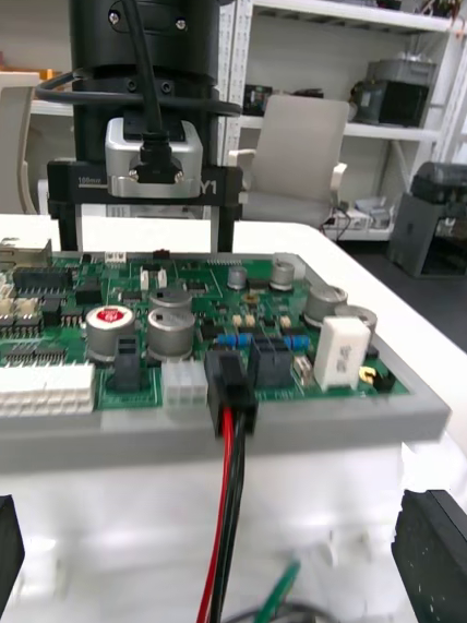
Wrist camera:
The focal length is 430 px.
Q1. I'd like the distance from the camera to the spot at <192, 499>. Round it. Don't use digits.
A1. Fifteen centimetres.

Q2. depth from camera for the spot at <410, 142>
Round it. Don't use digits.
A2. Two hundred ninety-six centimetres.

Q3. Which object lies further away from the lens, the spot at <441, 26> or the spot at <390, 527>?
A3. The spot at <441, 26>.

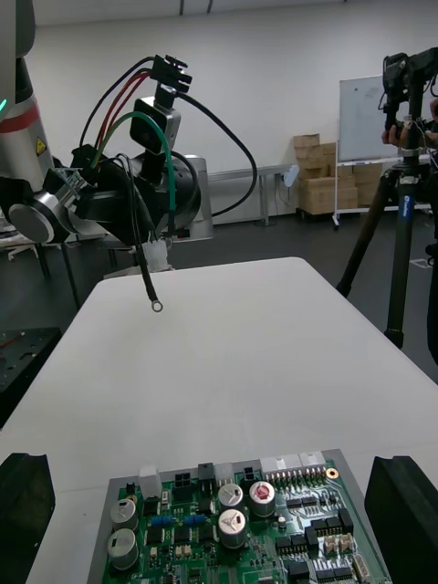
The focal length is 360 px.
Q4. I'd like the distance from the camera to the spot at <368, 103>. Round it. Don't use digits.
A4. Four hundred seventeen centimetres.

Q5. depth from camera for the spot at <390, 119>
Round it. Don't use digits.
A5. One hundred one centimetres.

Q6. Which object lies further away from the lens, the spot at <320, 64> or the spot at <70, 352>?
A6. The spot at <320, 64>.

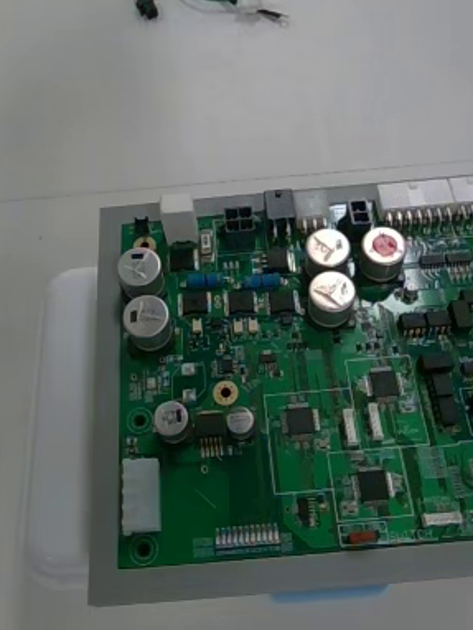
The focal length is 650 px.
Q7. I'd like the distance from the camera to the spot at <172, 399>. Round it. Don't use digits.
A7. Twenty-five centimetres.

Q8. depth from camera for the spot at <356, 617>
Round it. Don't use digits.
A8. Thirty-five centimetres.

Q9. Which object lies further away from the lens, the spot at <412, 596> or the spot at <414, 139>?
A9. The spot at <414, 139>.

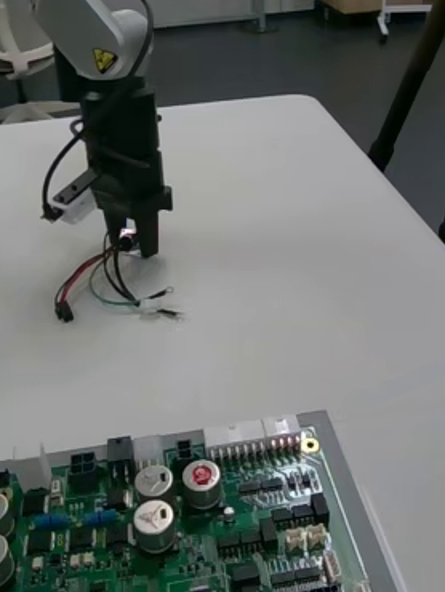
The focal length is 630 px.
Q10. I'd like the distance from the camera to the spot at <44, 512>. Round it. Don't use digits.
A10. Thirty-one centimetres.

Q11. depth from camera for the spot at <288, 23>
Round it. Don't use digits.
A11. Five hundred eight centimetres.

Q12. Which object lies further away from the lens, the spot at <168, 95> or the spot at <173, 386>?
A12. The spot at <168, 95>.

